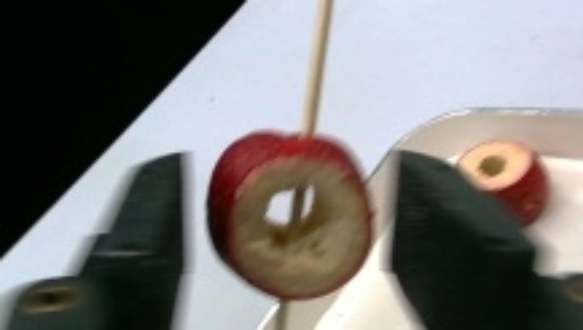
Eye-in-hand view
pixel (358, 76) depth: 35.4 cm.
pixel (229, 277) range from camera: 28.3 cm.
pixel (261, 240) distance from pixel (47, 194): 122.1 cm.
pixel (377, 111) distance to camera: 31.4 cm.
